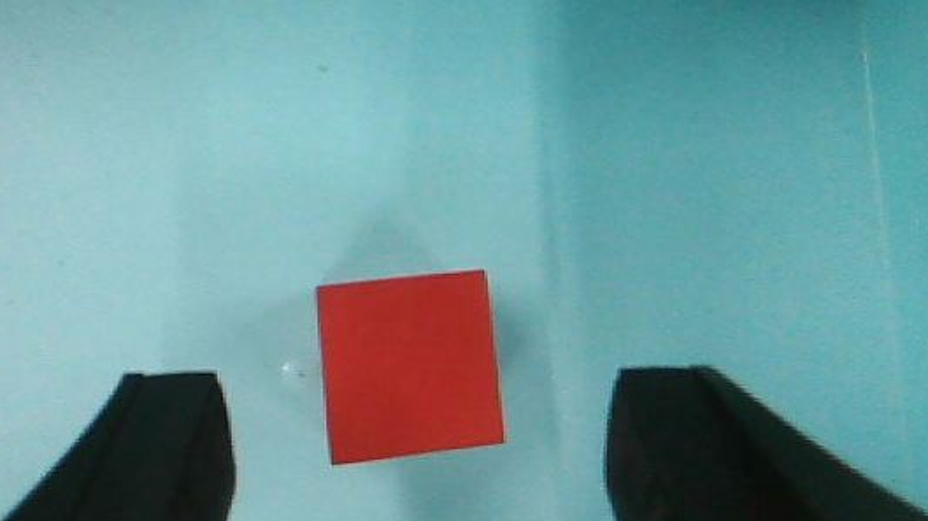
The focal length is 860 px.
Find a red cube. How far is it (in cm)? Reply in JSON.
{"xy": [411, 365], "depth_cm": 17.2}
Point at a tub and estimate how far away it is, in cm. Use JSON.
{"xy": [685, 118], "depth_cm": 23.4}
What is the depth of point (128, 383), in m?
0.111
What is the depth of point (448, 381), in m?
0.173
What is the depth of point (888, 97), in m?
0.234
